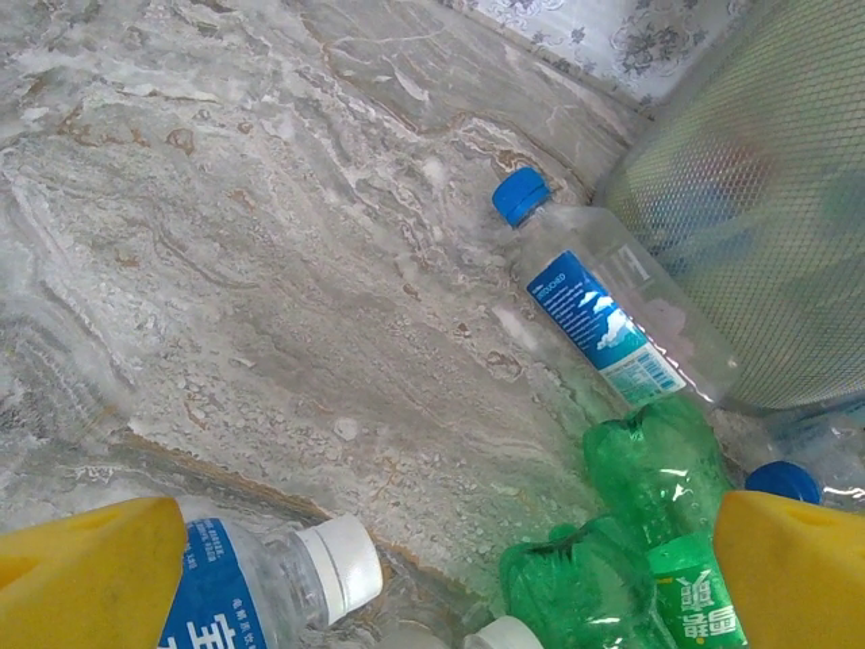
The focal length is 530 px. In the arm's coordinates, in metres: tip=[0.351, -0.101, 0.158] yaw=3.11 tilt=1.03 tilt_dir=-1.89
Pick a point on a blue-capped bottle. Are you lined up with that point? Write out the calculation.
Blue-capped bottle: at (584, 269)
Spot straight below the gripper: (321, 568)
Gap right in the picture ≈ 0.116 m
Gap up in the picture ≈ 0.143 m
Picture right, in the arm's axes = (cos(yaw), sin(yaw)) = (cos(3.11), sin(3.11)) = (-1.000, 0.032)
Picture up, in the arm's axes = (-sin(yaw), cos(yaw)) = (-0.032, -1.000)
Move = gap right × picture right + gap up × picture up = 0.116 × (-1.000, 0.032) + 0.143 × (-0.032, -1.000) = (-0.121, -0.139) m
New position = tip + move = (0.351, -0.101) + (-0.121, -0.139) = (0.230, -0.240) m
Distance to move = √((-0.121)² + (-0.139)²) = 0.184 m
Lined up (within 0.02 m)? 0.184 ≥ 0.02, so no
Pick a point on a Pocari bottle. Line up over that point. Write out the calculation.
Pocari bottle: at (248, 594)
Spot straight below the gripper: (321, 568)
Gap right in the picture ≈ -0.023 m
Gap up in the picture ≈ -0.009 m
Picture right, in the arm's axes = (cos(yaw), sin(yaw)) = (cos(3.11), sin(3.11)) = (-1.000, 0.032)
Picture up, in the arm's axes = (-sin(yaw), cos(yaw)) = (-0.032, -1.000)
Move = gap right × picture right + gap up × picture up = -0.023 × (-1.000, 0.032) + (-0.009) × (-0.032, -1.000) = (0.023, 0.008) m
New position = tip + move = (0.351, -0.101) + (0.023, 0.008) = (0.374, -0.093) m
Distance to move = √(0.023² + 0.008²) = 0.024 m
Lined up before moving (within 0.02 m)? 0.024 ≥ 0.02, so no
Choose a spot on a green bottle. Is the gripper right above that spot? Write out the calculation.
Green bottle: at (581, 588)
Spot straight below the gripper: (321, 568)
Gap right in the picture ≈ 0.096 m
Gap up in the picture ≈ -0.004 m
Picture right, in the arm's axes = (cos(yaw), sin(yaw)) = (cos(3.11), sin(3.11)) = (-1.000, 0.032)
Picture up, in the arm's axes = (-sin(yaw), cos(yaw)) = (-0.032, -1.000)
Move = gap right × picture right + gap up × picture up = 0.096 × (-1.000, 0.032) + (-0.004) × (-0.032, -1.000) = (-0.096, 0.007) m
New position = tip + move = (0.351, -0.101) + (-0.096, 0.007) = (0.255, -0.094) m
Distance to move = √((-0.096)² + 0.007²) = 0.096 m
Lined up (within 0.02 m)? 0.096 ≥ 0.02, so no
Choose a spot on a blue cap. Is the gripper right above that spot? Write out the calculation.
Blue cap: at (523, 189)
Spot straight below the gripper: (321, 568)
Gap right in the picture ≈ 0.089 m
Gap up in the picture ≈ 0.193 m
Picture right, in the arm's axes = (cos(yaw), sin(yaw)) = (cos(3.11), sin(3.11)) = (-1.000, 0.032)
Picture up, in the arm's axes = (-sin(yaw), cos(yaw)) = (-0.032, -1.000)
Move = gap right × picture right + gap up × picture up = 0.089 × (-1.000, 0.032) + 0.193 × (-0.032, -1.000) = (-0.095, -0.190) m
New position = tip + move = (0.351, -0.101) + (-0.095, -0.190) = (0.256, -0.291) m
Distance to move = √((-0.095)² + (-0.190)²) = 0.212 m
Lined up (within 0.02 m)? 0.212 ≥ 0.02, so no
